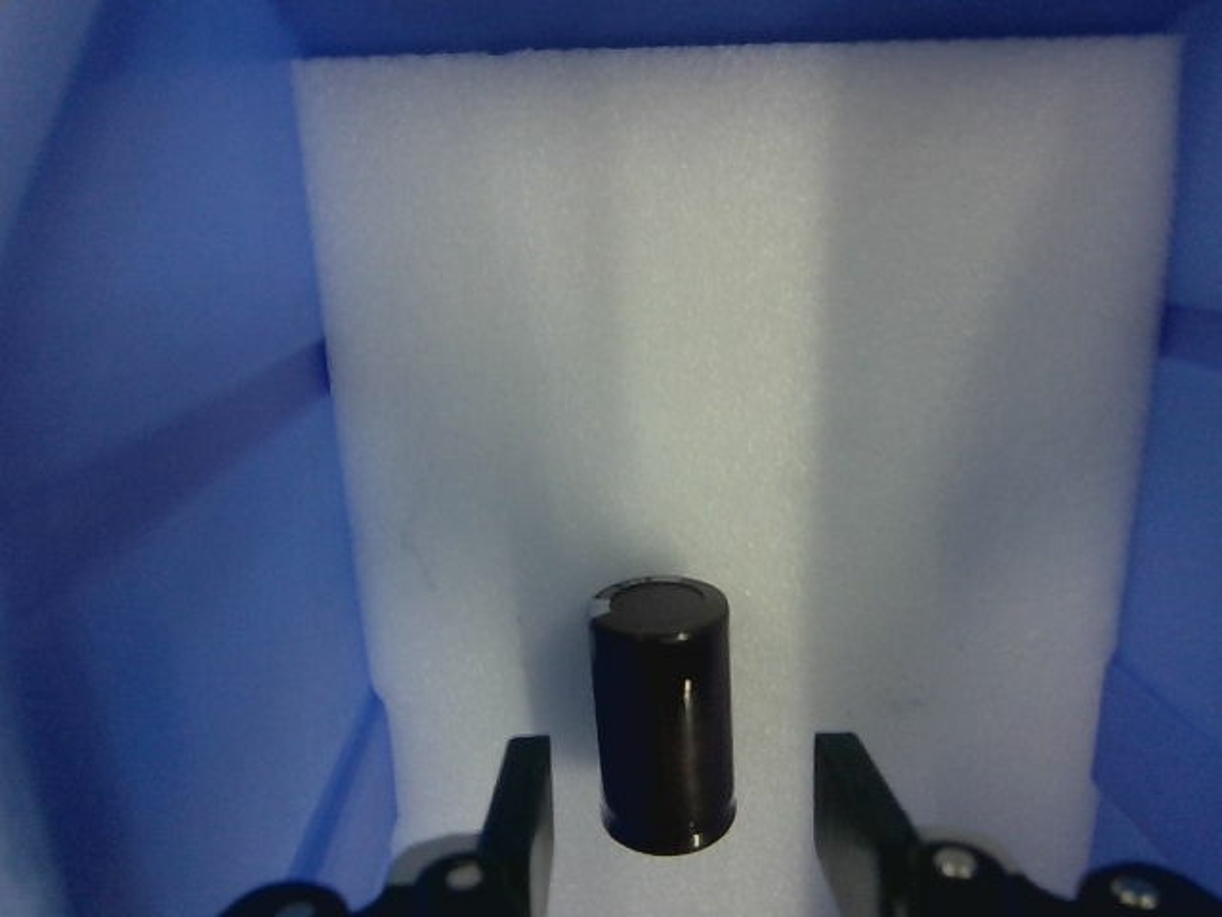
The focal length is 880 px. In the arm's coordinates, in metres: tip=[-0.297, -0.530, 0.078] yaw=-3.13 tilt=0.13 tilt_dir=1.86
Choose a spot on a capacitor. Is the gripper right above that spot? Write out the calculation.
Capacitor: pixel (659, 629)
Spot straight below the gripper: (667, 707)
Gap right in the image ≈ -0.002 m
Gap up in the image ≈ 0.017 m
Image right, in the arm's axes = (cos(yaw), sin(yaw)) = (cos(-3.13), sin(-3.13)) = (-1.000, -0.012)
Image up, in the arm's axes = (-sin(yaw), cos(yaw)) = (0.012, -1.000)
Move = gap right * image right + gap up * image up = -0.002 * (-1.000, -0.012) + 0.017 * (0.012, -1.000) = (0.002, -0.017) m
Target = tip + move = (-0.297, -0.530) + (0.002, -0.017) = (-0.295, -0.547) m
Distance to move = sqrt(0.002^2 + (-0.017)^2) = 0.017 m
Lined up (within 0.02 m)? 0.017 < 0.02, so yes
